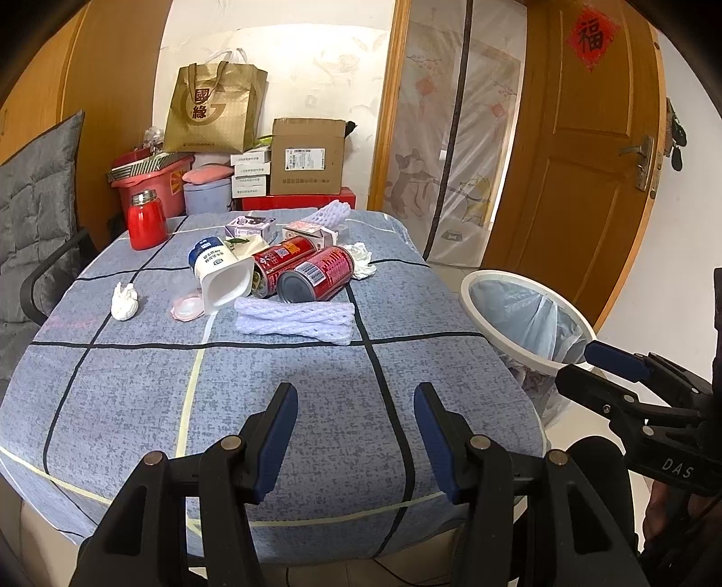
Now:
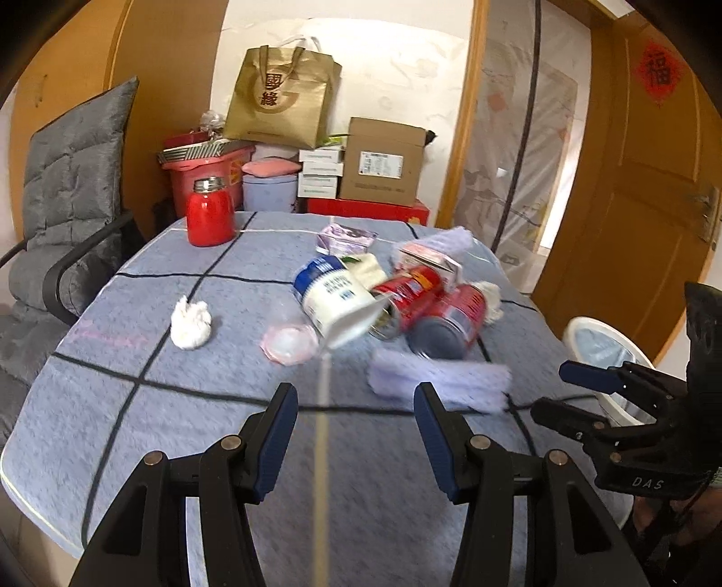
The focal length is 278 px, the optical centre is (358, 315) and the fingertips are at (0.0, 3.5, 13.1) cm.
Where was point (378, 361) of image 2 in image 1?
[238, 307]
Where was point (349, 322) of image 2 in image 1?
[226, 284]
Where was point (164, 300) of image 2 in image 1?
[110, 292]
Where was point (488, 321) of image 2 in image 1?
[358, 275]
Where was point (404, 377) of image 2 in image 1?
[256, 317]
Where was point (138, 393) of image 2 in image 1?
[88, 353]
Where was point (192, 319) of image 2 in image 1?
[124, 297]
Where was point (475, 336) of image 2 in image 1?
[342, 287]
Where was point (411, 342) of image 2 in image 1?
[281, 295]
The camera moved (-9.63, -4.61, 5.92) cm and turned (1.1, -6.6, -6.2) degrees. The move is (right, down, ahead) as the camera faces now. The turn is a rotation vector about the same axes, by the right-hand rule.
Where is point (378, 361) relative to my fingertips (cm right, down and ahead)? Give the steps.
Same point in image 1: (238, 307)
Lens distortion: too large to triangulate
Depth ≈ 19.5 cm
Right of the camera = (x - centre x) × depth / focal length = (378 - 358) × 19.5 / 278 = 1.4 cm
Down from the camera = (y - centre y) × depth / focal length = (361 - 315) × 19.5 / 278 = 3.2 cm
From the fingertips = (right, down, depth) - fingertips = (1.4, 3.2, 19.5) - (0.0, 3.5, 13.1) = (1.4, -0.3, 6.4) cm
Between the fingers? no
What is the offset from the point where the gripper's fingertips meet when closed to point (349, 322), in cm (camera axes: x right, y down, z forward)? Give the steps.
Same point in image 1: (226, 284)
Lens distortion: too large to triangulate
Depth ≈ 21.7 cm
Right of the camera = (x - centre x) × depth / focal length = (349 - 358) × 21.7 / 278 = -0.7 cm
Down from the camera = (y - centre y) × depth / focal length = (322 - 315) × 21.7 / 278 = 0.5 cm
From the fingertips = (right, down, depth) - fingertips = (-0.7, 0.5, 21.7) - (0.0, 3.5, 13.1) = (-0.7, -3.0, 8.6) cm
Between the fingers? no
